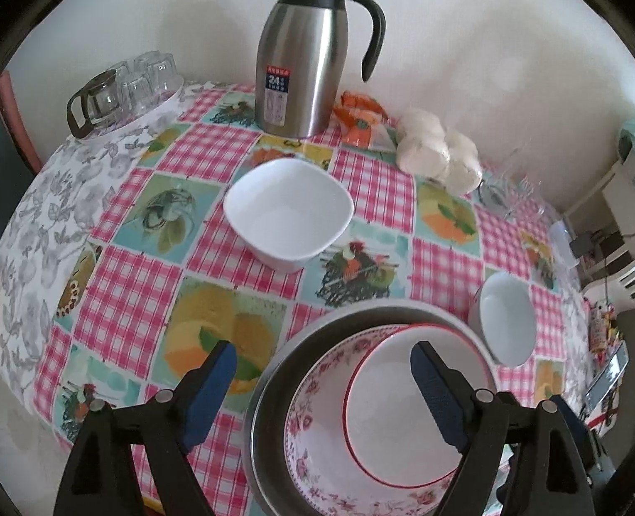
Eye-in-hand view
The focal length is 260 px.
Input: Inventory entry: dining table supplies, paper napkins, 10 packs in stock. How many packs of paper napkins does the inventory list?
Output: The inventory lists 10 packs of paper napkins.
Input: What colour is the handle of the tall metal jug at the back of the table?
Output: The jug's handle is black.
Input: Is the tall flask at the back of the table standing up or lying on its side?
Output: The flask is standing upright.
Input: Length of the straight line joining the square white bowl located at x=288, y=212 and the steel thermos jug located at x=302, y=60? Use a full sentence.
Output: Measured point to point, the square white bowl located at x=288, y=212 and the steel thermos jug located at x=302, y=60 are 208 mm apart.
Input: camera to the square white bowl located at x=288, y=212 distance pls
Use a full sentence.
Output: In camera coordinates, the square white bowl located at x=288, y=212 has a depth of 293 mm.
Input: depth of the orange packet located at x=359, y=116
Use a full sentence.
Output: The camera sees the orange packet located at x=359, y=116 at a depth of 352 mm.
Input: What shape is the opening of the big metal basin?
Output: Round
